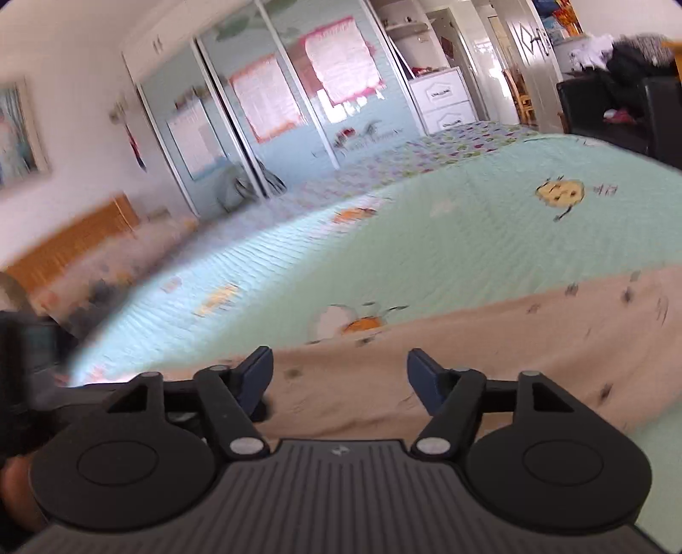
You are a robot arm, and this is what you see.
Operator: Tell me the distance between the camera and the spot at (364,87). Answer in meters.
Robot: 1.95 m
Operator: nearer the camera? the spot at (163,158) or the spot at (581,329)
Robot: the spot at (581,329)
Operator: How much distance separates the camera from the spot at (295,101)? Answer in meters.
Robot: 2.11 m
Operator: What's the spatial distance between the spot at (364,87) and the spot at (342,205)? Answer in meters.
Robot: 1.72 m
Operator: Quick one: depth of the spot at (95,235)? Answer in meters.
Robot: 1.54 m
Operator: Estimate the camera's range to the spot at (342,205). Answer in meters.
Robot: 0.70 m
